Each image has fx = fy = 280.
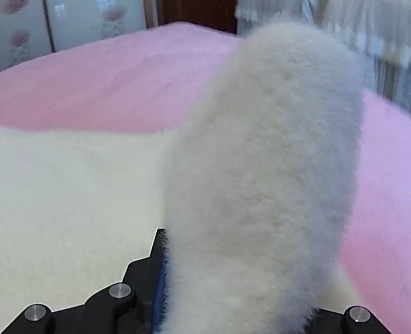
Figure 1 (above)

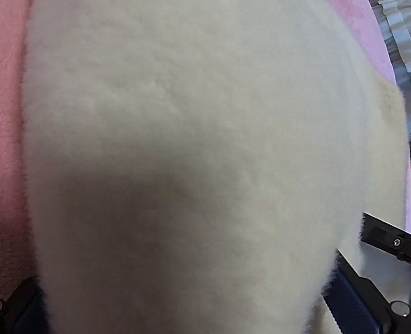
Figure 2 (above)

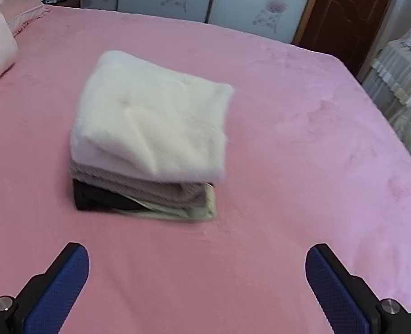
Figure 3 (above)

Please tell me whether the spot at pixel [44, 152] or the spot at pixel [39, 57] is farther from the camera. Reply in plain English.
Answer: I think the spot at pixel [39, 57].
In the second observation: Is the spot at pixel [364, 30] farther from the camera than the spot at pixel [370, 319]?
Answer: Yes
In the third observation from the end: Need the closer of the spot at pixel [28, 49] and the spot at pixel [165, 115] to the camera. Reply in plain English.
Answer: Going with the spot at pixel [165, 115].
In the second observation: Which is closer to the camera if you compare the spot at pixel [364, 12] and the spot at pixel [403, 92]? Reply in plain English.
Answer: The spot at pixel [364, 12].
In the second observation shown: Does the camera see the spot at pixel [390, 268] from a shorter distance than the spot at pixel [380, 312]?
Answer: No
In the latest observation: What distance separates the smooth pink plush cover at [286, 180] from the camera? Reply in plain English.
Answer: The camera is 2.2 ft from the smooth pink plush cover at [286, 180].
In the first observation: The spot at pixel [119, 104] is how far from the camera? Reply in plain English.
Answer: Depth: 1.6 ft.
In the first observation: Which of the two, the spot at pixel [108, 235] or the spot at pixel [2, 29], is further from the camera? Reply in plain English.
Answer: Looks like the spot at pixel [2, 29].
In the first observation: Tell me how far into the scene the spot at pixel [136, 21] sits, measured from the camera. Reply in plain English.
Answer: It's roughly 5.9 ft from the lens.
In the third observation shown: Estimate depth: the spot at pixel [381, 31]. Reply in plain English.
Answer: I'd estimate 8.3 ft.
